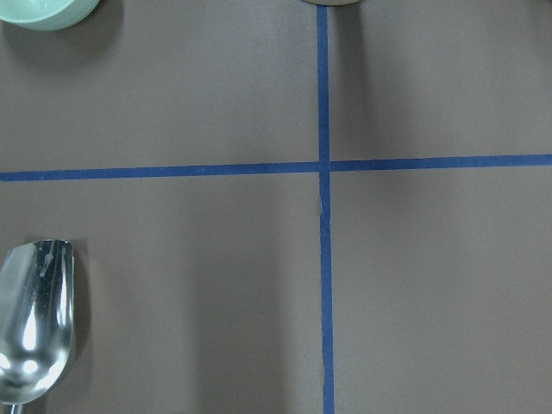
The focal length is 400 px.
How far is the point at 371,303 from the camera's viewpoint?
1.213ft

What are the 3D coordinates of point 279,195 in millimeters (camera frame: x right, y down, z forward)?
(3, -10, 383)

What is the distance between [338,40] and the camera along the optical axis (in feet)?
1.260

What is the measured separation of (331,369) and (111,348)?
0.216 m

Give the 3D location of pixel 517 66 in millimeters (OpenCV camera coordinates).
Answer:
(221, -128, 366)

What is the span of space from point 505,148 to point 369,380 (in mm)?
246

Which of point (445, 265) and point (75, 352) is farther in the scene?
point (75, 352)

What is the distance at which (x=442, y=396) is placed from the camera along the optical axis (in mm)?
359

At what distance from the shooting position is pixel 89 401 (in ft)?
1.296

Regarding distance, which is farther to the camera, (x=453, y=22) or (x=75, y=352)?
(x=75, y=352)

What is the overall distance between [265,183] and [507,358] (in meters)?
0.270

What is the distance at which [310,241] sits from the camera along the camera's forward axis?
37.8 cm

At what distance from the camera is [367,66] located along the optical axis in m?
0.380

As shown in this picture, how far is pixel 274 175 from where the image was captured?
1.262 feet

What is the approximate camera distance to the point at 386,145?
375 millimetres

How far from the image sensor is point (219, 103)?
1.291 feet

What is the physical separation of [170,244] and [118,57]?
0.199m

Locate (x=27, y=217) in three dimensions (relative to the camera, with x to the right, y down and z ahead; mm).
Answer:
(-258, 12, 410)

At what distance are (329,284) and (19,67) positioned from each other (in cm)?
39.2

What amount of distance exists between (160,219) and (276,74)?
7.17 inches

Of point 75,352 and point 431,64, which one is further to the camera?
point 75,352
